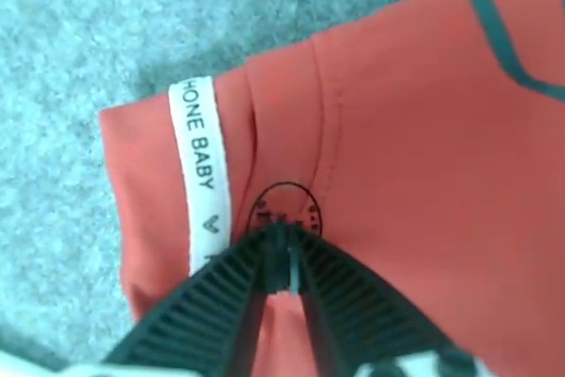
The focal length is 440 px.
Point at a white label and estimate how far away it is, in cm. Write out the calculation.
Pixel: (190, 96)
Opposite edges: (184, 177), (227, 172)
Span in pixels = sqrt((227 - 184)**2 + (177 - 172)**2) = 43 px
Physical span ~ 1.1 cm
Distance from the camera = focal length * physical span / span in pixels = 440 * 1.1 / 43 = 11.3 cm
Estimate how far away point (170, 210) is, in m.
0.117
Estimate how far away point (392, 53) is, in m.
0.108
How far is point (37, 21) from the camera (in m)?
0.119
